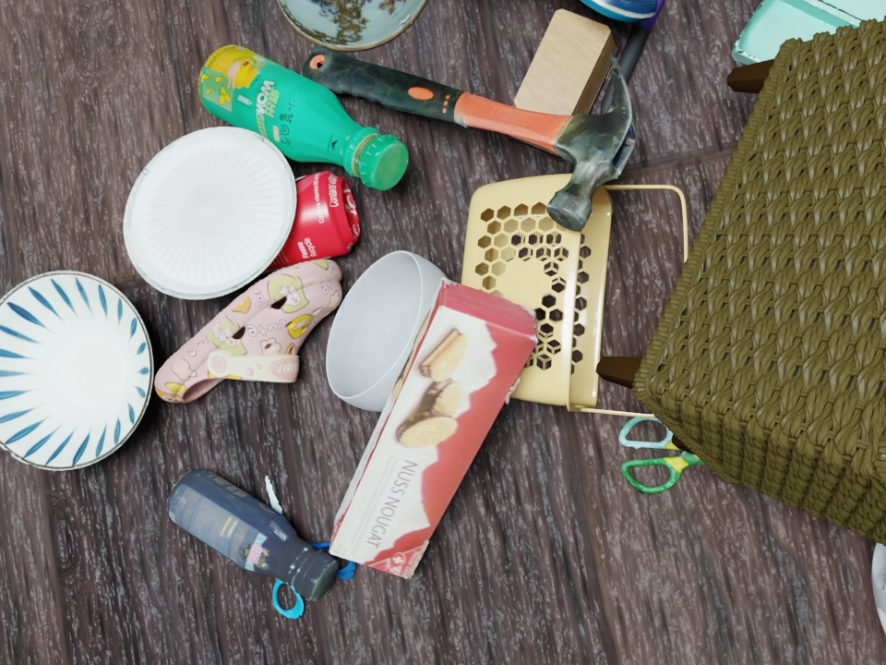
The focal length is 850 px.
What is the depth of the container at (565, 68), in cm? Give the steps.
Edges: (592, 19), (548, 113)
Actual span parallel to the image plane: about 8.9 cm
Span in pixels = sqrt((592 - 548)^2 + (113 - 19)^2) = 104 px
Depth = focal length * actual span / span in pixels = 850 * 8.9 / 104 = 72.7 cm
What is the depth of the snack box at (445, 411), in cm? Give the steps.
Edges: (496, 295), (370, 566)
Actual span parallel to the image plane: about 23.0 cm
Span in pixels = sqrt((496 - 370)^2 + (566 - 295)^2) = 299 px
Depth = focal length * actual span / span in pixels = 850 * 23.0 / 299 = 65.4 cm
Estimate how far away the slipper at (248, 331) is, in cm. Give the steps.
Edges: (169, 402), (331, 259)
Actual span parallel to the image plane: about 18.9 cm
Span in pixels = sqrt((331 - 169)^2 + (402 - 259)^2) = 216 px
Depth = focal length * actual span / span in pixels = 850 * 18.9 / 216 = 74.4 cm
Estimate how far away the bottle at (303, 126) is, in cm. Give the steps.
Edges: (203, 64), (402, 176)
Actual span parallel to the image plane: about 19.7 cm
Span in pixels = sqrt((402 - 203)^2 + (176 - 64)^2) = 228 px
Depth = focal length * actual span / span in pixels = 850 * 19.7 / 228 = 73.4 cm
